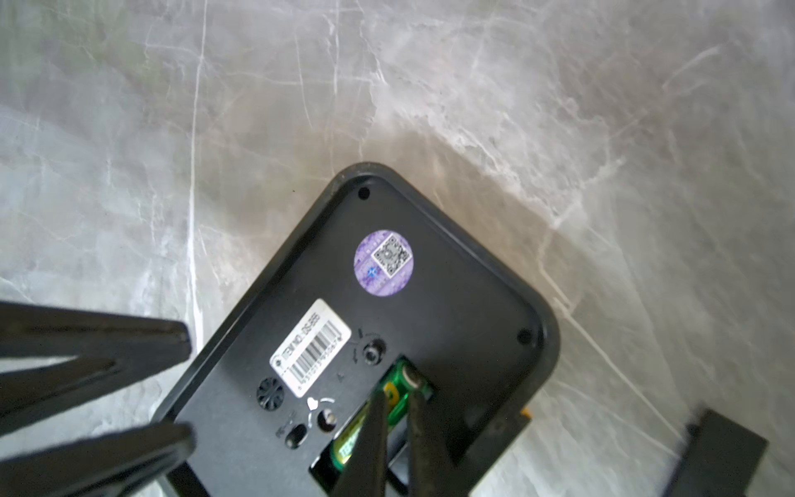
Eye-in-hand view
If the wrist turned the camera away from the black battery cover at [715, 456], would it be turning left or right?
left
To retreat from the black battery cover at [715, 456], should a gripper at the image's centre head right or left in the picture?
left
